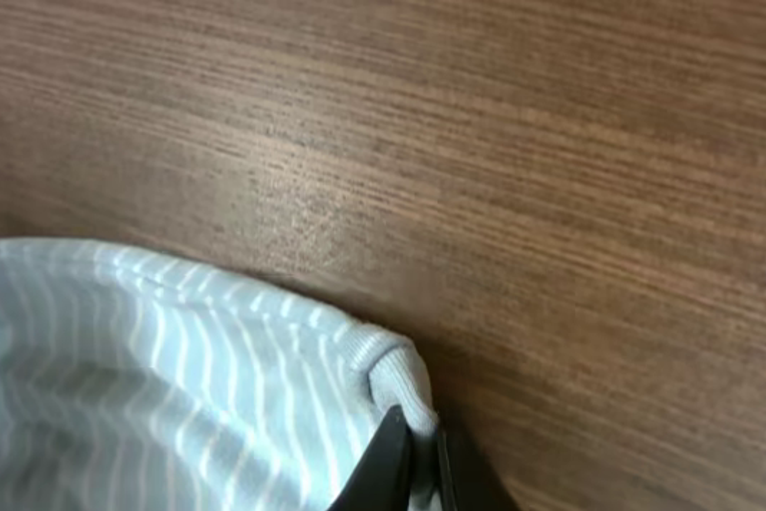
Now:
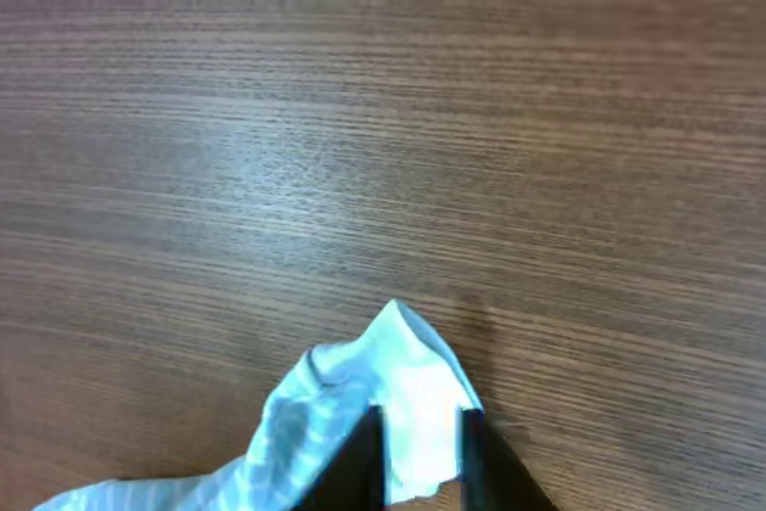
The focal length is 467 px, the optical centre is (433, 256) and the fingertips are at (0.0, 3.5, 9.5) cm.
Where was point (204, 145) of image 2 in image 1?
[185, 176]
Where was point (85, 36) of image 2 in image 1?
[74, 14]
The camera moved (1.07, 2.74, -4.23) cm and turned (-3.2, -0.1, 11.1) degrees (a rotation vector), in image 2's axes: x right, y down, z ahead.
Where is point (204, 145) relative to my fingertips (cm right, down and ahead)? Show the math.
In image 1: (185, 176)
Lens distortion: small
With the camera's turn undone = (185, 176) rotated by (3.2, 0.1, -11.1) degrees = (171, 199)
Disparity in y = 199 − 145 = 54 px
Pixels from centre = 199 − 256 = -57 px
Depth = (focal length × move down − pixels from centre × move ahead) / disparity = (467 × 2.74 − (-57) × (-4.23)) / 54 = (1279.58 − 241.11) / 54 = 1038.47 / 54 = 19.2 cm
Right of the camera = (x − centre x) × depth / focal length = (204 − 433) × 19.2 / 467 = -9.4 cm
Down from the camera = (y − centre y) × depth / focal length = (145 − 256) × 19.2 / 467 = -4.6 cm
From the fingertips = (right, down, depth) − fingertips = (-9.4, -4.6, 19.2) − (0.0, 3.5, 9.5) = (-9.4, -8.1, 9.7) cm
Between the fingers? no
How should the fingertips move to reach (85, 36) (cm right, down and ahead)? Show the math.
In image 1: (74, 14)
Lens distortion: small
With the camera's turn undone = (74, 14) rotated by (3.2, 0.1, -11.1) degrees = (22, 57)
Disparity in x = 22 − 85 = -63 px
Pixels from centre = 22 − 433 = -411 px
Depth = (focal length × move right − pixels from centre × move ahead) / disparity = (467 × 1.07 − (-411) × (-4.23)) / (-63) = (499.69 − 1738.53) / (-63) = -1238.84 / (-63) = 19.7 cm
Right of the camera ≈ -14.9 cm
Down from the camera ≈ -9.4 cm
From the fingertips = (right, down, depth) − fingertips = (-14.9, -9.4, 19.7) − (0.0, 3.5, 9.5) = (-14.9, -12.9, 10.2) cm
Between the fingers? no
